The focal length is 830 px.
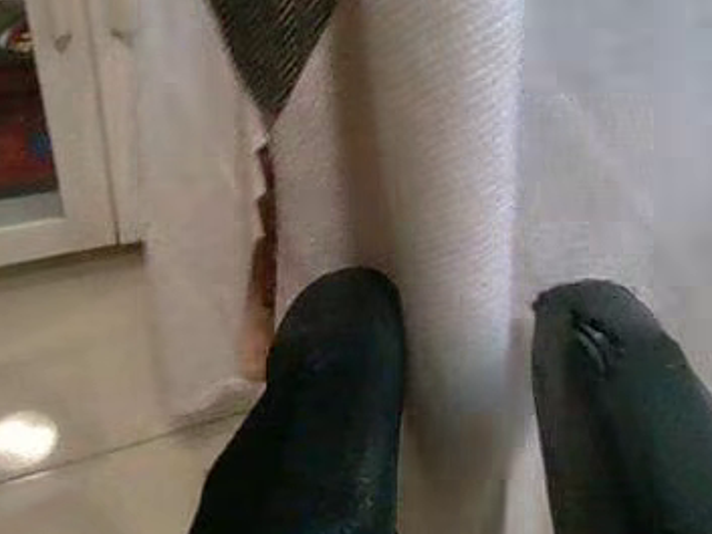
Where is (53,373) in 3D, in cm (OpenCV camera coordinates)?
(-35.2, 12.5, 98.5)

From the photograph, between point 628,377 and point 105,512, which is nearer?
point 628,377

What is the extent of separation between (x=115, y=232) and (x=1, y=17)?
0.993 ft

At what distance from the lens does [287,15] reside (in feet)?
0.27

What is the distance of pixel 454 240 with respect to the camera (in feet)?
0.28

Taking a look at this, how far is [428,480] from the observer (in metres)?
0.10

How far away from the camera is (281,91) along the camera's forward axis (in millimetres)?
87

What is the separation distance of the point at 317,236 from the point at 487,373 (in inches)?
1.02

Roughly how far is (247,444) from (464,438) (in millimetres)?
35

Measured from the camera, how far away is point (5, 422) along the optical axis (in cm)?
94.0

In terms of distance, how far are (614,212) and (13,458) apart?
3.035 feet

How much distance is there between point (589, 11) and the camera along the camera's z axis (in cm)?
9.2

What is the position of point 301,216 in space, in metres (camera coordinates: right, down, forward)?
(-0.006, -0.006, 0.099)

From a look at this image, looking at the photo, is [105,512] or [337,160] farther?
[105,512]

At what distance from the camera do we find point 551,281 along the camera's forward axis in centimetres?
10.6

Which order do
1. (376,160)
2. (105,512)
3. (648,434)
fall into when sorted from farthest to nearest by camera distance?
(105,512)
(376,160)
(648,434)

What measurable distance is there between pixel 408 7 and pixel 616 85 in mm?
35

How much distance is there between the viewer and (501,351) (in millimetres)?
93

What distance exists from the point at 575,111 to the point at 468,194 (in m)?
0.02

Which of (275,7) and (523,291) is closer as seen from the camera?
(275,7)

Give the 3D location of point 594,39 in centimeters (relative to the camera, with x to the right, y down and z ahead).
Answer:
(2.8, -2.6, 9.3)

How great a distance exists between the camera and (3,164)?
1102 millimetres

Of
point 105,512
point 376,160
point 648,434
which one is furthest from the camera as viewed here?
point 105,512
